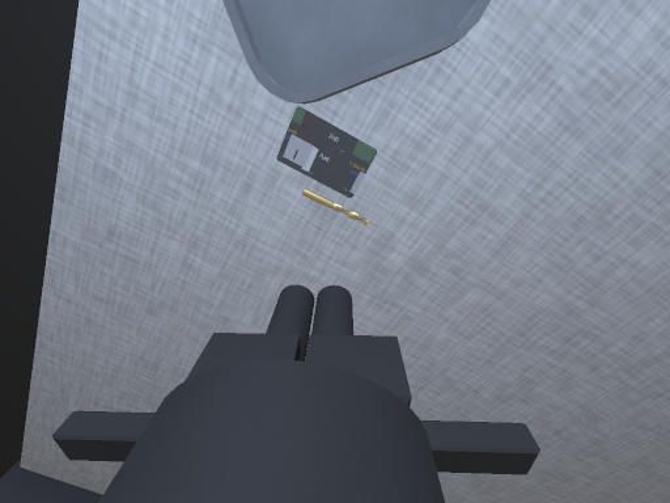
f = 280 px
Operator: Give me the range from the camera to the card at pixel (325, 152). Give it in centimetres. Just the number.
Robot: 27.0
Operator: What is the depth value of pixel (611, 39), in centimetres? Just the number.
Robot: 22.1
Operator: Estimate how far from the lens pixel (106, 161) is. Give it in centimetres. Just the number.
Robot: 28.9
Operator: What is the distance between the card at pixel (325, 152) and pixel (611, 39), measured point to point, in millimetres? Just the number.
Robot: 247
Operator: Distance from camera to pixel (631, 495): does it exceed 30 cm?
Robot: yes
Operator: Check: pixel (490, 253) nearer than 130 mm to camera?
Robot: no
